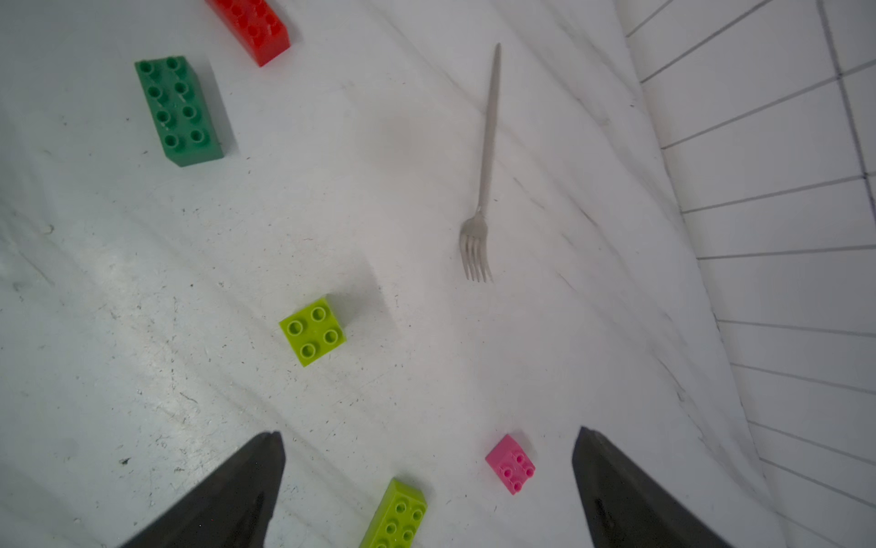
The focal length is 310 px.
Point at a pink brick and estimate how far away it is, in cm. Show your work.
Position in the image: (511, 463)
Edges: (497, 475), (525, 453)
Apparent size = √((525 - 497)² + (475 - 453)²) = 36 px
Real size ≈ 3.2 cm
Depth = focal length × real size / apparent size = 310 × 3.2 / 36 = 27.6 cm
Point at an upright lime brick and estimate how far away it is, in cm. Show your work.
Position in the image: (312, 331)
Edges: (300, 310), (326, 353)
Apparent size = √((326 - 300)² + (353 - 310)²) = 50 px
Real size ≈ 3.4 cm
Depth = focal length × real size / apparent size = 310 × 3.4 / 50 = 21.1 cm
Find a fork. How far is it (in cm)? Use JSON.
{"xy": [488, 138], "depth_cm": 30.1}
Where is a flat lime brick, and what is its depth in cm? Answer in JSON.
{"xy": [395, 515], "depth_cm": 25.2}
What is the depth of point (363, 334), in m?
0.27
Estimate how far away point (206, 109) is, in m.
0.23
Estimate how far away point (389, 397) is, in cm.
27.1
